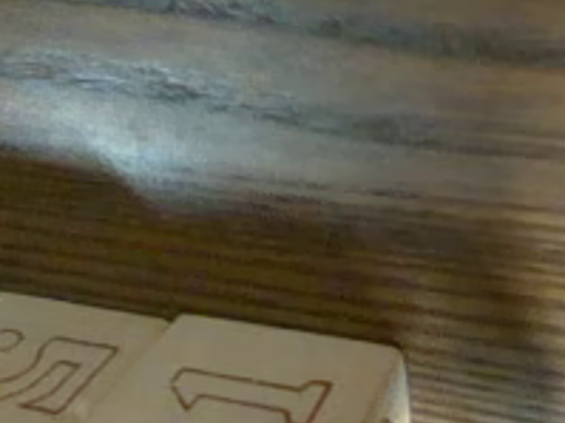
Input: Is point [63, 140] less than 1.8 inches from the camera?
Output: No.
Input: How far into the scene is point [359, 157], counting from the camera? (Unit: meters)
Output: Its depth is about 0.096 meters.
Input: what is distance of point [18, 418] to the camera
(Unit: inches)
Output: Maybe 4.2 inches.
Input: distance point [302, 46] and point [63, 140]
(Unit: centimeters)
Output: Around 3.5 centimeters.
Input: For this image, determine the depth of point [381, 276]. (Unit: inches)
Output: 4.0 inches.
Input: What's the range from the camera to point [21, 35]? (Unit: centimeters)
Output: The camera is 10.8 centimeters from point [21, 35].
